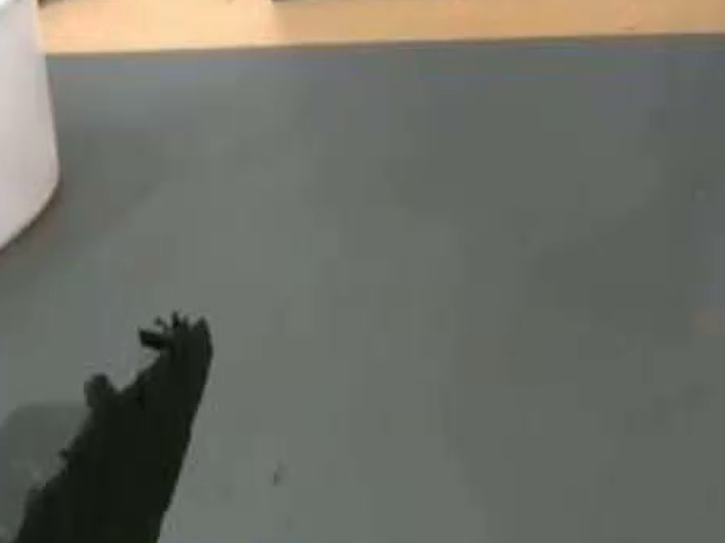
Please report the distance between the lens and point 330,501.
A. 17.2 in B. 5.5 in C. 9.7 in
C.

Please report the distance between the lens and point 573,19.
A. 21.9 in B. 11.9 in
A.

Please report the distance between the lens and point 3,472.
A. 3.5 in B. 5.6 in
A.

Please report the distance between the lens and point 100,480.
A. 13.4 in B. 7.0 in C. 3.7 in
C.

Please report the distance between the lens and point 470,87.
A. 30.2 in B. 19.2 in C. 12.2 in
B.

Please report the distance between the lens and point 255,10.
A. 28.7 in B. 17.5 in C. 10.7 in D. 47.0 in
A.

